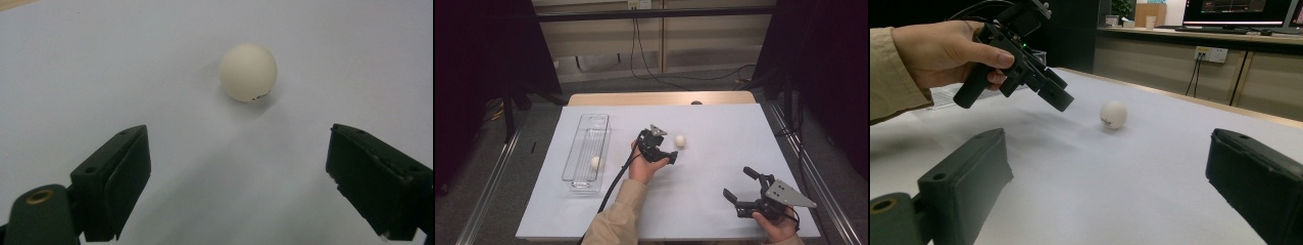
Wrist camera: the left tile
Question: Estimate the ball seen at x=248, y=72's real width, not how big it looks in the image. In cm, please. Return JSON.
Answer: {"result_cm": 3.8}

